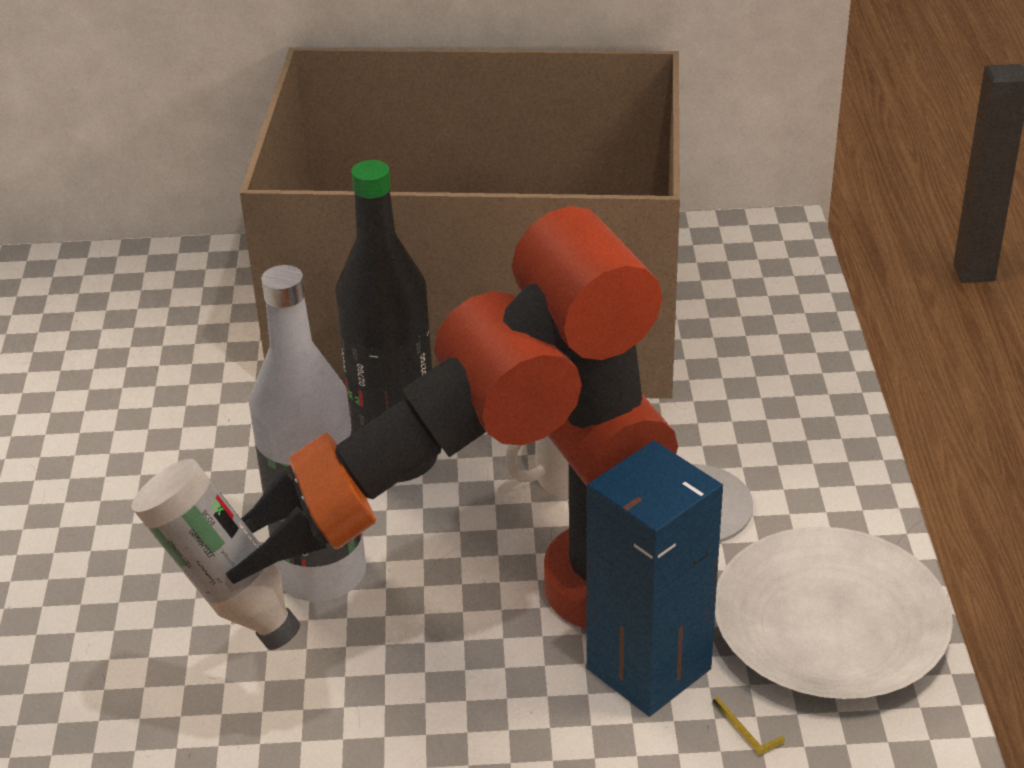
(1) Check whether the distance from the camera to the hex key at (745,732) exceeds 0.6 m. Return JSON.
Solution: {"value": true}
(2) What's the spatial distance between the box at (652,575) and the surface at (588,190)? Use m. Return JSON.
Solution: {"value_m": 0.65}
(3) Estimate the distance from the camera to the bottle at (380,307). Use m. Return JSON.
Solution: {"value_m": 1.46}
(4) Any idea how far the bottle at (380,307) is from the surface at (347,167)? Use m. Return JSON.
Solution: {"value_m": 0.40}
